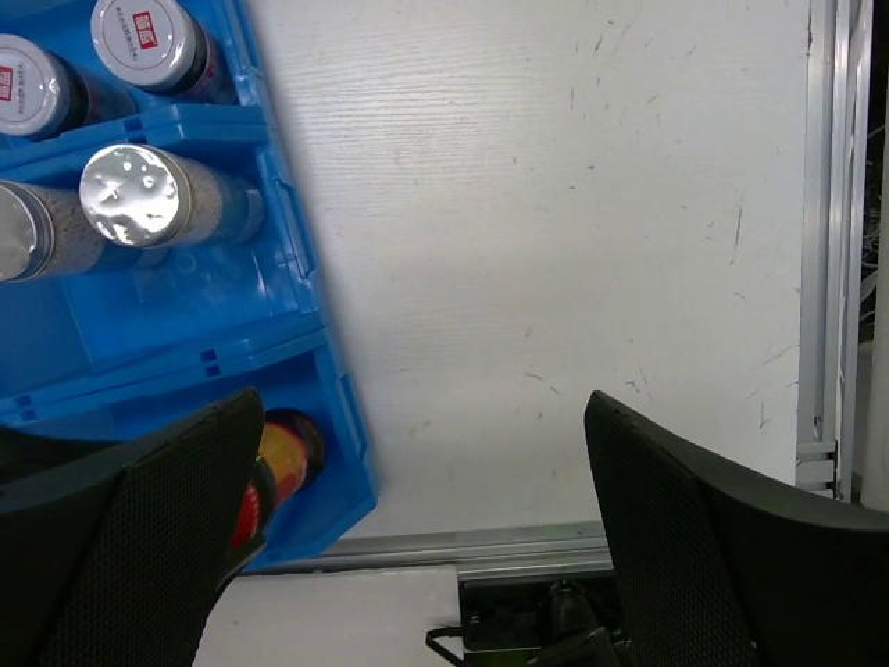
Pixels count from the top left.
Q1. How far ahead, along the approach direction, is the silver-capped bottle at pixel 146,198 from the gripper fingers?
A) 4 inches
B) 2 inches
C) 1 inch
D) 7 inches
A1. D

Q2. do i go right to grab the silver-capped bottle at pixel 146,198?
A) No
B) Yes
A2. A

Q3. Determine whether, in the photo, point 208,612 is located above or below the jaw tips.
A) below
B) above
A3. A

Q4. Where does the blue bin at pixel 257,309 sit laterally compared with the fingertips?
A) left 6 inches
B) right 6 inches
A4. A

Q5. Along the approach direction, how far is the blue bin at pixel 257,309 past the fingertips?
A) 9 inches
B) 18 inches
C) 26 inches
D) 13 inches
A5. A

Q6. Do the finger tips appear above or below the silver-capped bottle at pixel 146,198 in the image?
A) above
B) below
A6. B

